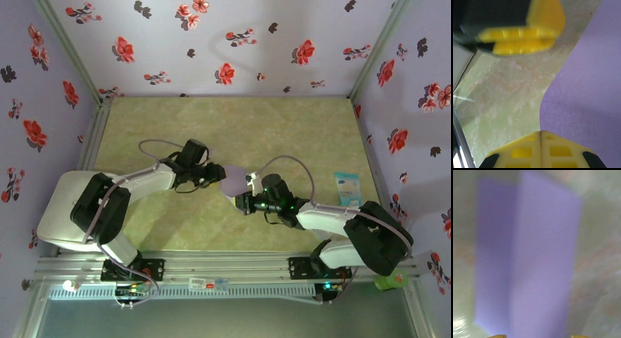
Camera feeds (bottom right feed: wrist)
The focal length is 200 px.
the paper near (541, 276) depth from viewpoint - 176 mm.
